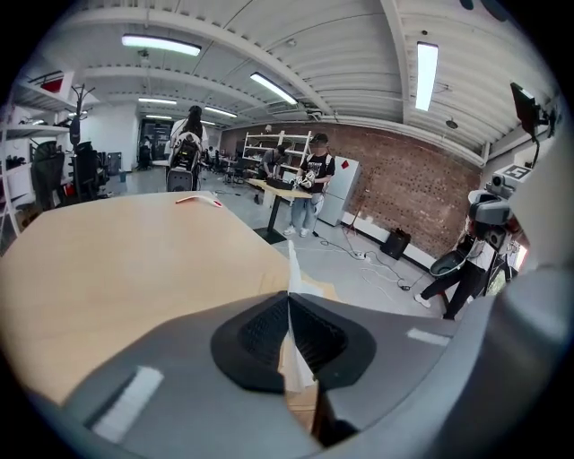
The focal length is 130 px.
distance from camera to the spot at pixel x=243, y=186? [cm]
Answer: 435.5 cm
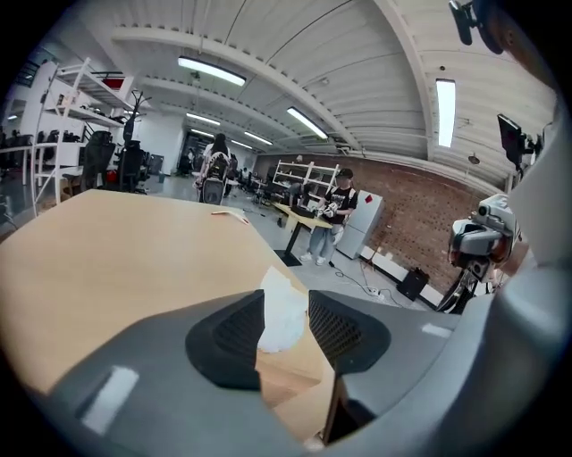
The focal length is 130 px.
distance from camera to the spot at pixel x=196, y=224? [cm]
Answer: 51.0 cm
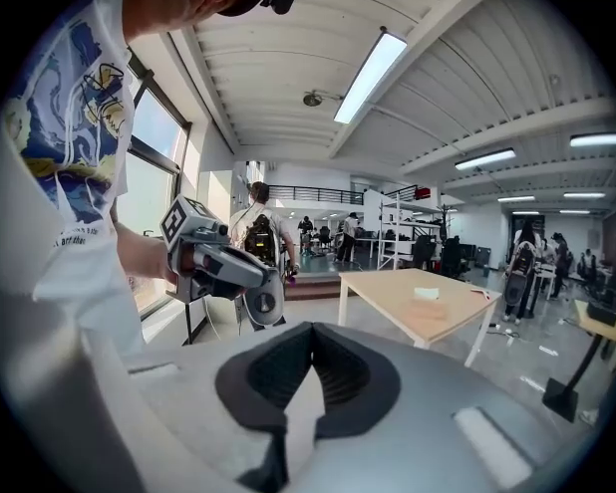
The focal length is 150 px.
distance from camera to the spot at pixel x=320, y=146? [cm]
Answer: 268.2 cm
